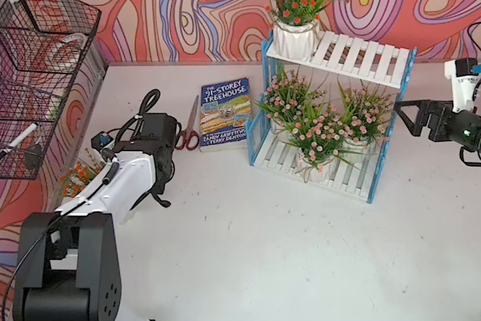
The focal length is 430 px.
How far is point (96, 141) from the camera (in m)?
0.795
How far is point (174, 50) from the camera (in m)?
1.228
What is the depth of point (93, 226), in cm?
45.7
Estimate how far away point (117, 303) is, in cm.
49.3
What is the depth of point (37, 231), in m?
0.455
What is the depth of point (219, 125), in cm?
105.6
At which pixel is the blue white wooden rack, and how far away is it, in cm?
(325, 120), 88.2 cm
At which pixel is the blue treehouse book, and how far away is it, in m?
(226, 121), 1.067 m
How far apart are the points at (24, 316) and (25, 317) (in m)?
0.001
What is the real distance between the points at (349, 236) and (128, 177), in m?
0.509
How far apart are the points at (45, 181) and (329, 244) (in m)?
0.661
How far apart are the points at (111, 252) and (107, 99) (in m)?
0.764
